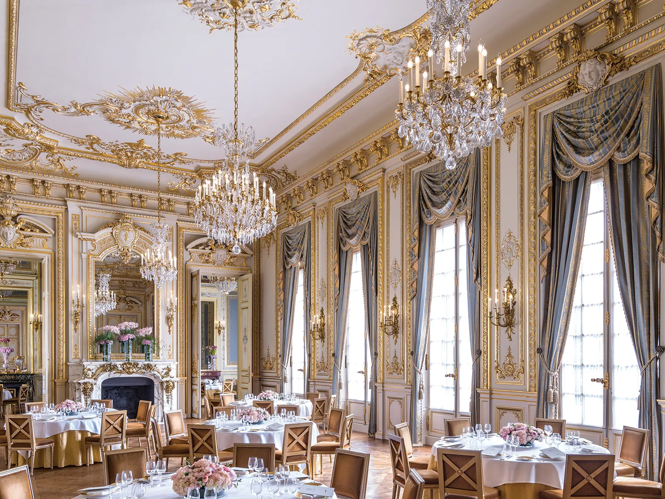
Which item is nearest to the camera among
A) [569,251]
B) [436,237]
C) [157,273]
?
[569,251]

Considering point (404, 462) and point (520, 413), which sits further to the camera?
point (520, 413)

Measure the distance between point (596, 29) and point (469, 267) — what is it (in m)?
3.14

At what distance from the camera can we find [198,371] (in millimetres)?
13734

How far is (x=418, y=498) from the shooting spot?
11.2 feet

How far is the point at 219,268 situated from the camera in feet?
47.5

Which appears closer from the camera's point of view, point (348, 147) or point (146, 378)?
point (348, 147)

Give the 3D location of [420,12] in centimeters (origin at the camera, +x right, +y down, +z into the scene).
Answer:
(93, -250, 685)

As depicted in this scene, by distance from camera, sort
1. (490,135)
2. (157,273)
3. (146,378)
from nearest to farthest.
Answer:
1. (490,135)
2. (157,273)
3. (146,378)

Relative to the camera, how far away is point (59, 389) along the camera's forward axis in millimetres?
12428

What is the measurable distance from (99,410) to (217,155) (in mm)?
5291

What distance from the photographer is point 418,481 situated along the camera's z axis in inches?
135

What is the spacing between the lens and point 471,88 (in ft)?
14.6

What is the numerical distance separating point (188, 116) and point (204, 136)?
96cm

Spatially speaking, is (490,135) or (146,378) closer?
(490,135)

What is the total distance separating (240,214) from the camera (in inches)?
252

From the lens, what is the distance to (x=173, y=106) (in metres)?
9.73

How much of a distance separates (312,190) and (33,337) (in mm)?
6029

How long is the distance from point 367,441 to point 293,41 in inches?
229

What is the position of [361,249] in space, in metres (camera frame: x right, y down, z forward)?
(0.48, 0.00, 10.83)

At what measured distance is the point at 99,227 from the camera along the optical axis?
13286 millimetres

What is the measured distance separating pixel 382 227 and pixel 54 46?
5.22 metres

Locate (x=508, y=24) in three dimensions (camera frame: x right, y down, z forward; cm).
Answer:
(190, -242, 698)
